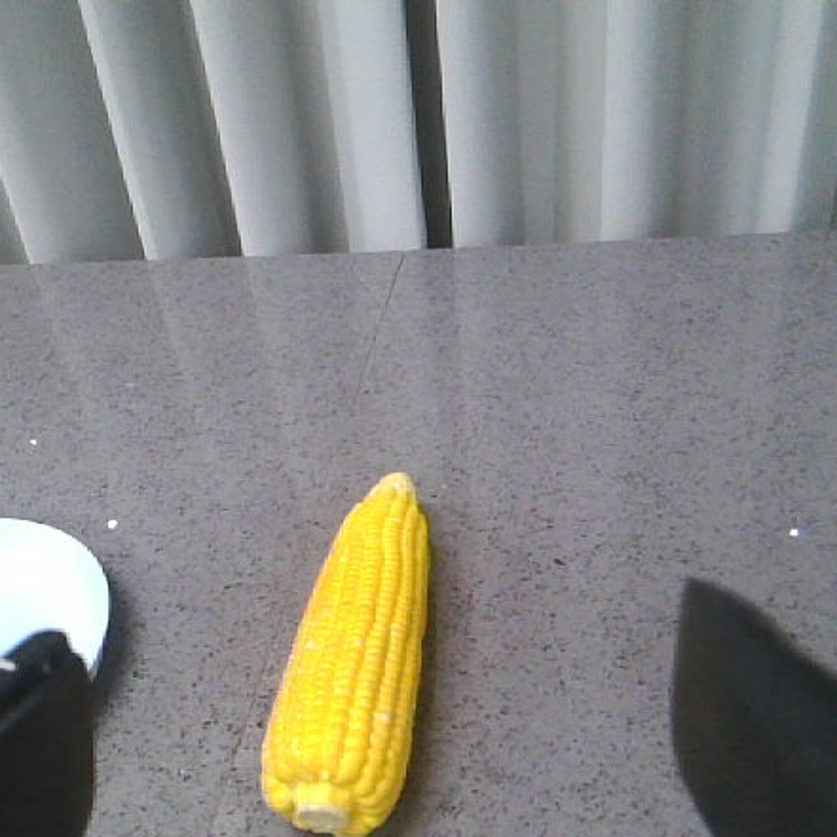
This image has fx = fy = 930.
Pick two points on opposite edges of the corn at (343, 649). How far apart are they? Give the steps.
Physical span ≈ 4.7 cm
Endpoints: (297, 640), (420, 665)
Span in pixels = √((420 - 297)² + (665 - 640)²) = 126 px
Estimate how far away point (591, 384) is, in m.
0.551
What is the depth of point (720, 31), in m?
0.641
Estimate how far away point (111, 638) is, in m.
0.424
